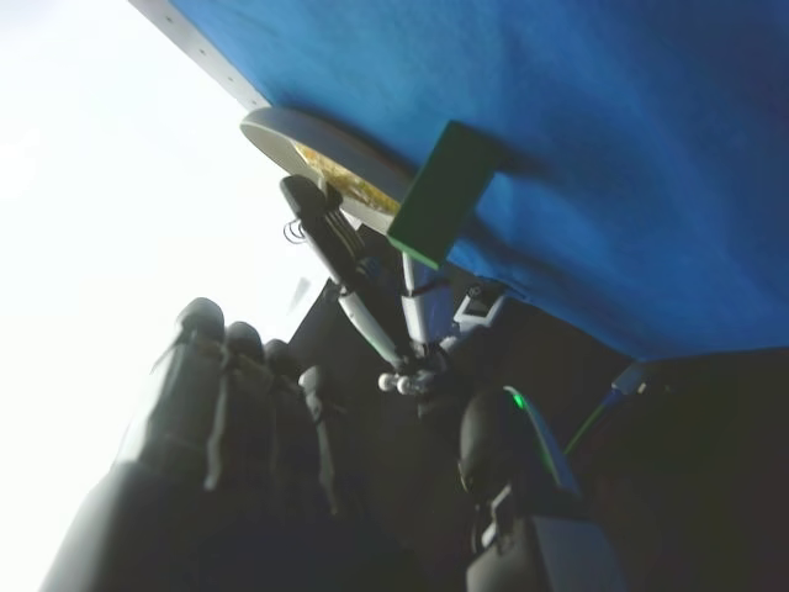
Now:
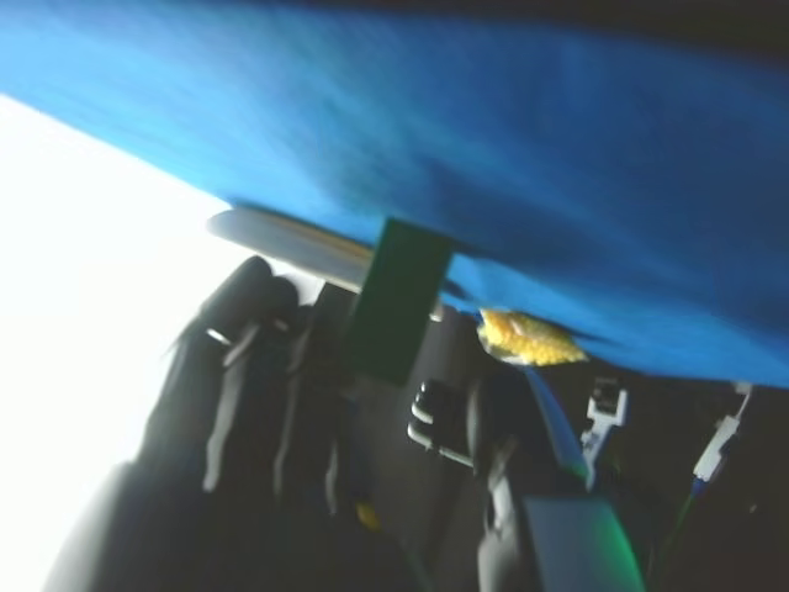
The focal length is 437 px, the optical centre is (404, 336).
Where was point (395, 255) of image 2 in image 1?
[450, 151]
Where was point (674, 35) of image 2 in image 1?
out of view
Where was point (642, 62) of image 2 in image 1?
on the gripper
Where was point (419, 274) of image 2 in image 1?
[468, 171]
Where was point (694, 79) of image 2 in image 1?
out of view
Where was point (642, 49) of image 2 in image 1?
out of view
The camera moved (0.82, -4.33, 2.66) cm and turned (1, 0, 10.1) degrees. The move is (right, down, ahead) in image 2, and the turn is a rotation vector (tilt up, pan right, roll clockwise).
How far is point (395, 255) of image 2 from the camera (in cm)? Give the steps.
Match in image 1: (450, 151)
Lens distortion: small
With the camera's turn undone = (450, 151) rotated by (-1, 0, -10.1) degrees = (417, 155)
Disparity in y = 155 − 255 = -100 px
Pixels from centre = 155 − 336 = -181 px
Depth = (focal length × move down − pixels from centre × move ahead) ÷ disparity = (437 × (-4.33) − (-181) × 2.66) ÷ (-100) = (-1892.21 − (-481.46)) ÷ (-100) = -1410.75 ÷ (-100) = 14.1 cm
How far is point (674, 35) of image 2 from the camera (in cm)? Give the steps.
Match in image 1: out of view, so can't triangulate
Estimated depth ≈ 3.3 cm
